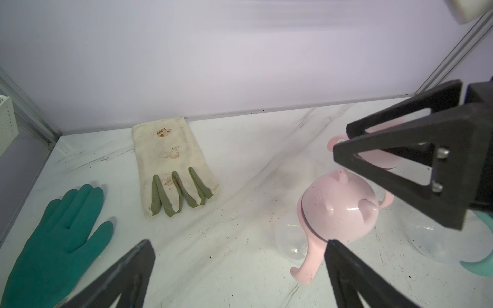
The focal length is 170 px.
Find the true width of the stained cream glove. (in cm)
roughly 14.0 centimeters
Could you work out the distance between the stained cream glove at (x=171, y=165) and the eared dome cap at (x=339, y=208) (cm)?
Around 32.8 centimeters, point to point.
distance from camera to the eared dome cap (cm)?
I'd estimate 16.3 centimeters.
